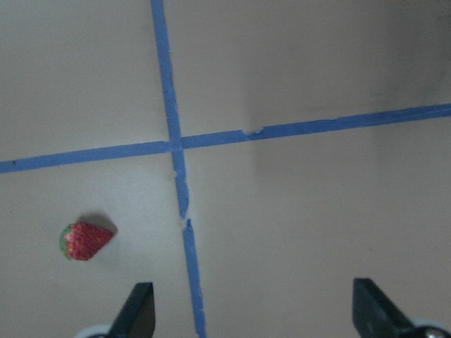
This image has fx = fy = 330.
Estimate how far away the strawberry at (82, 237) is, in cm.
27.6
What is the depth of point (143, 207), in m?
0.27
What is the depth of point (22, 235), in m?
0.28
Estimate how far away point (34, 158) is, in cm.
27.1
